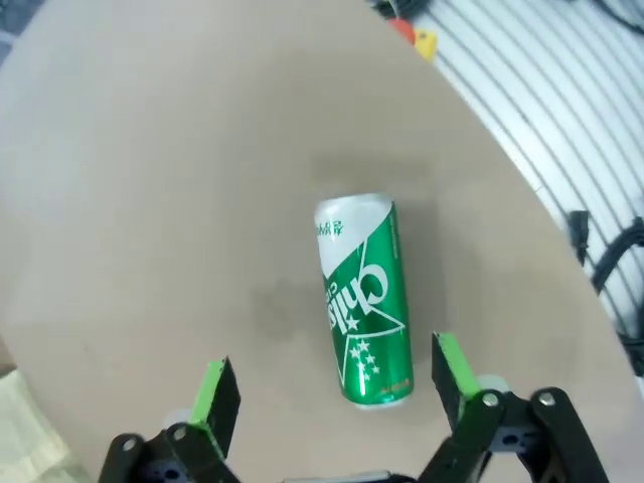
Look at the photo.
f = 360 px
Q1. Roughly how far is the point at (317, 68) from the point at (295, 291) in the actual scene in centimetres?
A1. 15.7

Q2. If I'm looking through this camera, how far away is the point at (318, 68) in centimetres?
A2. 23.4

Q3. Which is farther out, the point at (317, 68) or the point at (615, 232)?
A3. point at (615, 232)

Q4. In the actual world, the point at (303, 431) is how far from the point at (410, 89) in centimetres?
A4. 26.3

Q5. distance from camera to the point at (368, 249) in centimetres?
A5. 21.9

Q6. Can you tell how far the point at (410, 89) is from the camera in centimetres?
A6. 22.8

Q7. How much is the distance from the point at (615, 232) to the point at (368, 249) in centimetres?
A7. 32.1

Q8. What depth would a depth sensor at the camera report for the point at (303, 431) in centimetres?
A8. 25.9

